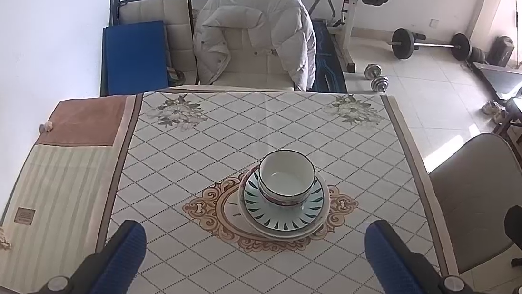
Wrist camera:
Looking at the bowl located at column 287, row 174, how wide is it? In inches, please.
Approx. 4 in
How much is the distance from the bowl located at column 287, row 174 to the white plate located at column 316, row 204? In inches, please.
Approx. 4 in
